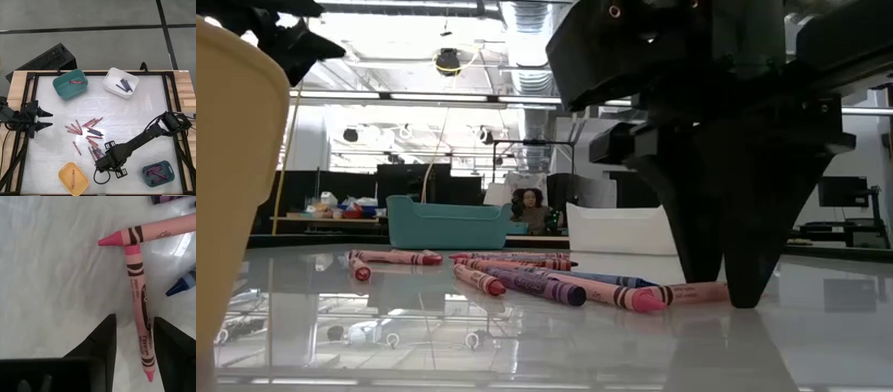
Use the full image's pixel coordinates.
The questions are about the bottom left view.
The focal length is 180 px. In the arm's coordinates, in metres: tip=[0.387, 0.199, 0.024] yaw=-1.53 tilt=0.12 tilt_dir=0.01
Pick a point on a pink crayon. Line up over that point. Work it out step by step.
Pink crayon: pixel (139, 313)
Spot straight below the gripper: (134, 324)
Offset right in the image ≈ 0.001 m
Offset up in the image ≈ 0.011 m
Image right, in the arm's axes = (cos(yaw), sin(yaw)) = (cos(-1.53), sin(-1.53)) = (0.041, -0.999)
Image up, in the arm's axes = (-sin(yaw), cos(yaw)) = (0.999, 0.041)
Move = offset right · image right + offset up · image up = 0.001 · (0.041, -0.999) + 0.011 · (0.999, 0.041) = (0.011, -0.001) m
New position = tip + move = (0.387, 0.199) + (0.011, -0.001) = (0.398, 0.198) m
Distance to move = √(0.011² + (-0.001)²) = 0.011 m
Lined up to begin with (within 0.02 m)? 0.011 < 0.02, so yes
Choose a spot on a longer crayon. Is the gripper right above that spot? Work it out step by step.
Longer crayon: pixel (181, 226)
Spot straight below the gripper: (134, 324)
Offset right in the image ≈ 0.020 m
Offset up in the image ≈ 0.056 m
Image right, in the arm's axes = (cos(yaw), sin(yaw)) = (cos(-1.53), sin(-1.53)) = (0.041, -0.999)
Image up, in the arm's axes = (-sin(yaw), cos(yaw)) = (0.999, 0.041)
Move = offset right · image right + offset up · image up = 0.020 · (0.041, -0.999) + 0.056 · (0.999, 0.041) = (0.057, -0.018) m
New position = tip + move = (0.387, 0.199) + (0.057, -0.018) = (0.444, 0.181) m
Distance to move = √(0.057² + (-0.018)²) = 0.060 m
Lined up (within 0.02 m)? 0.060 ≥ 0.02, so no
